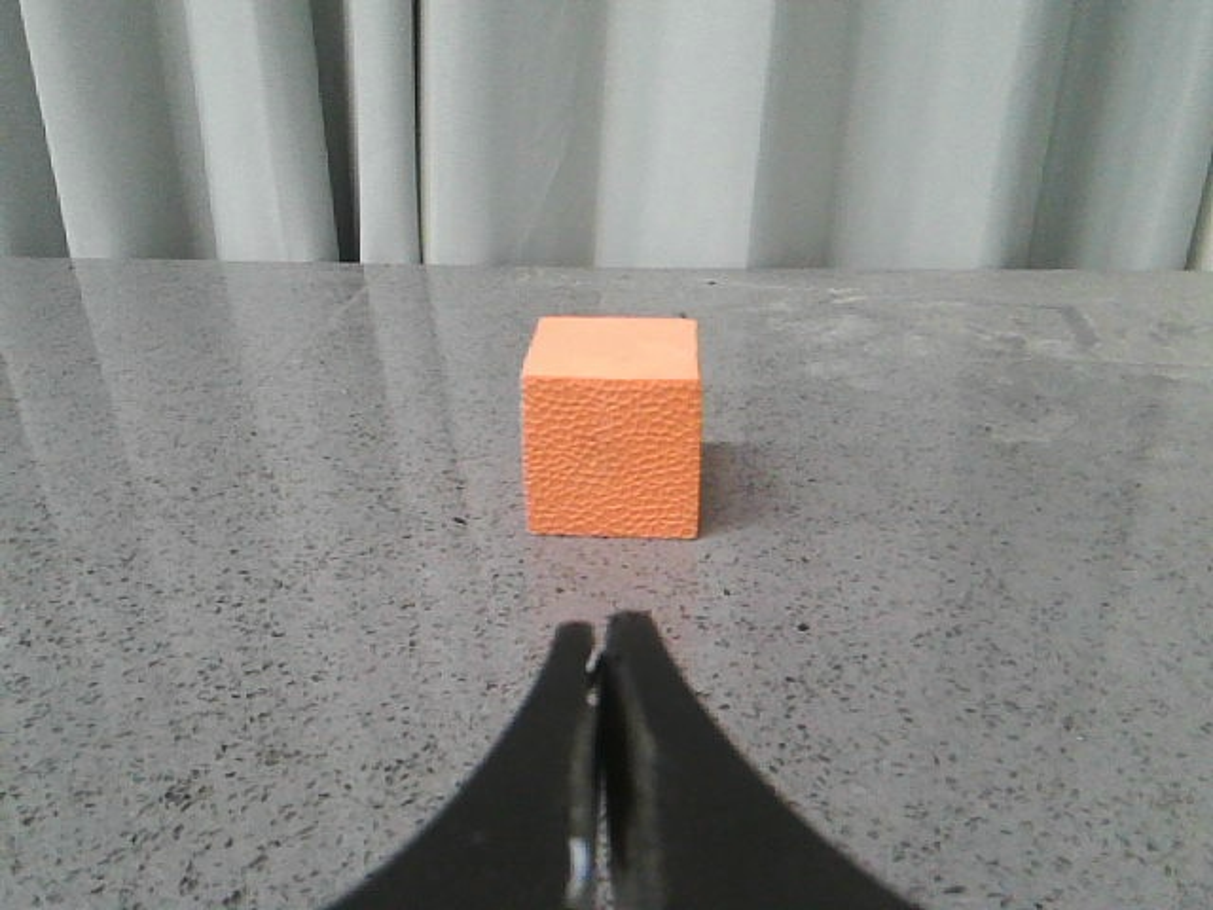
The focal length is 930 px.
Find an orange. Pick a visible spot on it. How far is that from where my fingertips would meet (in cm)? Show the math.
Where the fingertips would meet: pixel (624, 689), depth ≈ 11.7 cm
Orange: pixel (611, 454), depth ≈ 30.7 cm
Forward = object depth − fingertip depth = 30.7 − 11.7 = 19.0 cm
Right of the fingertips ≈ 0.1 cm
Down from the fingertips ≈ -2.5 cm
Straight-line distance = √(forward² + right² + down²) = √(19.0² + 0.1² + (-2.5)²) = 19.2 cm
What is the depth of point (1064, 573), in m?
0.300
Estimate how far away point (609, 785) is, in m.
0.093
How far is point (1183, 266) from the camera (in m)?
0.646
